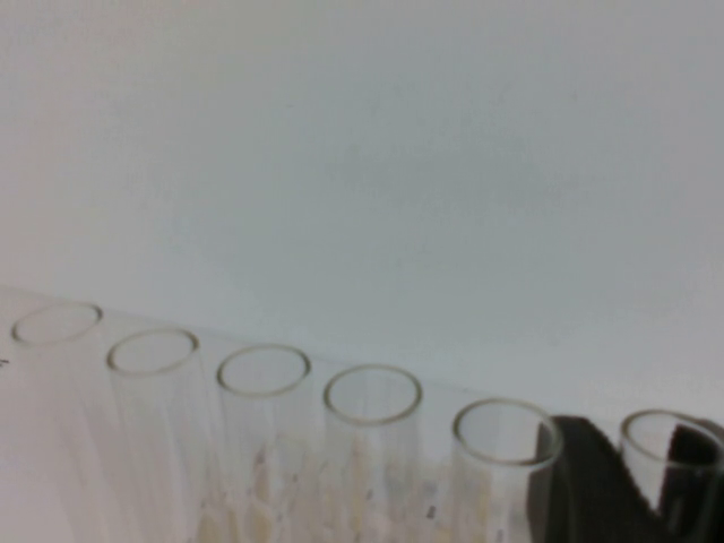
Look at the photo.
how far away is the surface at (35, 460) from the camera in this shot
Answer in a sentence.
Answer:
From the viewpoint of this photo, the surface at (35, 460) is 13.2 inches away.
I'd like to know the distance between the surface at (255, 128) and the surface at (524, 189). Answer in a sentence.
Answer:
Measured point to point, the surface at (255, 128) and the surface at (524, 189) are 5.9 inches apart.
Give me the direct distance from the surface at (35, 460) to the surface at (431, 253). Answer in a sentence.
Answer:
In the real scene, the surface at (35, 460) and the surface at (431, 253) are separated by 8.9 inches, point to point.
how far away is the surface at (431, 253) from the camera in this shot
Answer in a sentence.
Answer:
From the look of it, the surface at (431, 253) is 14.9 inches from the camera.
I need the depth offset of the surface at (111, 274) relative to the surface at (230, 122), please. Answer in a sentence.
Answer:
The surface at (111, 274) is farther from the camera than the surface at (230, 122) by 3.3 inches.
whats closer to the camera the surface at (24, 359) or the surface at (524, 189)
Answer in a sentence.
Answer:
Of the surface at (24, 359) and the surface at (524, 189), the camera is closer to the surface at (524, 189).
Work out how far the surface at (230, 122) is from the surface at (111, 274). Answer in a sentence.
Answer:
The real-world distance between the surface at (230, 122) and the surface at (111, 274) is approximately 6.0 inches.
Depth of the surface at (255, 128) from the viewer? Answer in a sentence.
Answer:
The camera's distance to the surface at (255, 128) comes out to 15.0 inches.
